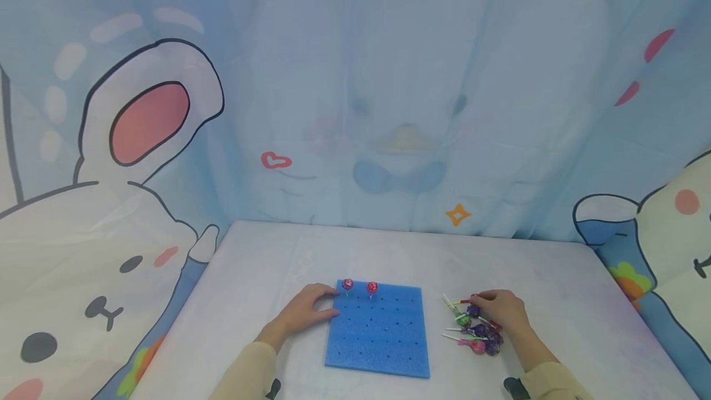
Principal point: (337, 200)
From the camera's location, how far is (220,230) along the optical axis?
2.556 feet

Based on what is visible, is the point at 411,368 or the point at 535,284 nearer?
the point at 411,368

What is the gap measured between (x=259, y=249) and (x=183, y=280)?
19.4cm

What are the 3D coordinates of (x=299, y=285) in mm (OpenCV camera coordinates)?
(-92, 232, 669)

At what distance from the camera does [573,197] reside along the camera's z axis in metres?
0.64

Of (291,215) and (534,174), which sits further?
(291,215)

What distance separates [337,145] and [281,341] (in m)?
0.44

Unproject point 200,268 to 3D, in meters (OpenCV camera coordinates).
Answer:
(-0.345, 0.192, 0.692)

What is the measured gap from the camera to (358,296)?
0.62 metres

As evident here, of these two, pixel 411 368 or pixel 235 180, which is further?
pixel 235 180

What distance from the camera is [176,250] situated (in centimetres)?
58.1

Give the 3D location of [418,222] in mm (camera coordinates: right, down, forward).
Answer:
(231, 69, 773)

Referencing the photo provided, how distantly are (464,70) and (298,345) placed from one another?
640 millimetres

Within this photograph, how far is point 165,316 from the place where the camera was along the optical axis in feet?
1.87

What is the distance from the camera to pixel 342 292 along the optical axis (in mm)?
628

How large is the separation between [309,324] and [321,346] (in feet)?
0.17

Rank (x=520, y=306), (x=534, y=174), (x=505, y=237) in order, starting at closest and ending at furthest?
(x=520, y=306) → (x=534, y=174) → (x=505, y=237)

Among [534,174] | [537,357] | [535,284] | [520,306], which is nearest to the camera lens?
[537,357]

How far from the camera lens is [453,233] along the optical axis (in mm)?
784

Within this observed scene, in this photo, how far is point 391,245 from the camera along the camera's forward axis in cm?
75.9

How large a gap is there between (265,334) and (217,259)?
1.060 ft

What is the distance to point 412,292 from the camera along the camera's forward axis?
2.050 ft

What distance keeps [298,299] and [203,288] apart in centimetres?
26.2
